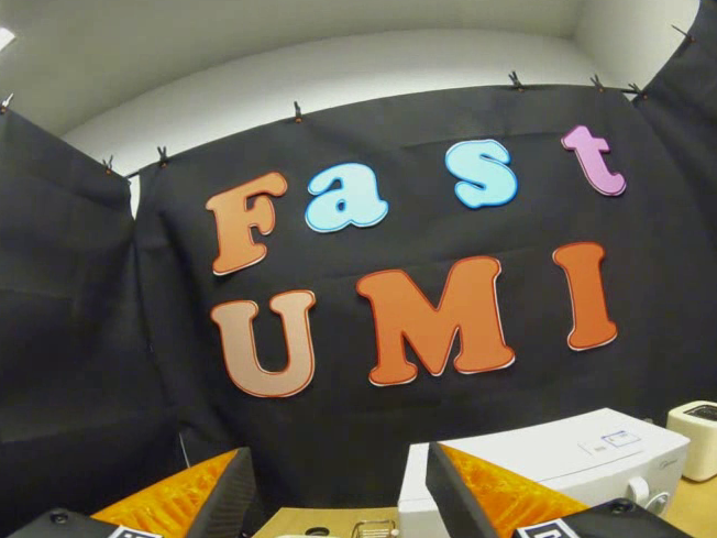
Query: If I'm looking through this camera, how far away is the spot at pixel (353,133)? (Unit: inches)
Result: 42.1 inches
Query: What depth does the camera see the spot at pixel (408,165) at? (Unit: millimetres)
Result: 976 millimetres
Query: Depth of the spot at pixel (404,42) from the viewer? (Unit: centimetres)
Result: 164.8 centimetres
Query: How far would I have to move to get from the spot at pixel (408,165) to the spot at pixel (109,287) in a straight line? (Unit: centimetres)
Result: 97.7 centimetres
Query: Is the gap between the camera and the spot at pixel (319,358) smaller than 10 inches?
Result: No
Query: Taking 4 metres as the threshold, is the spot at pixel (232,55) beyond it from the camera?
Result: No
